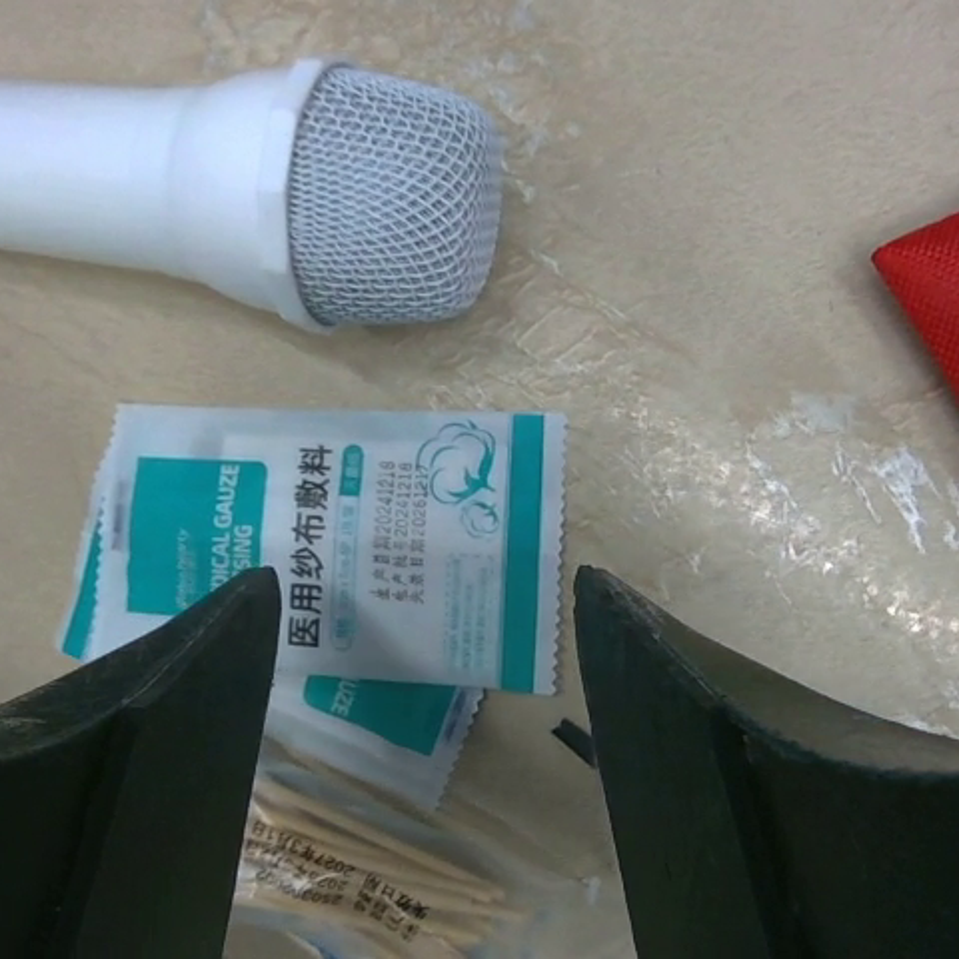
Would the hand remain short of the white microphone following a 3.2 in forward move along its axis? Write 1 for yes and 0 for no.
0

How should I move, left or right, to get my gripper in line with the white microphone? Reply in plain English.
That's left.

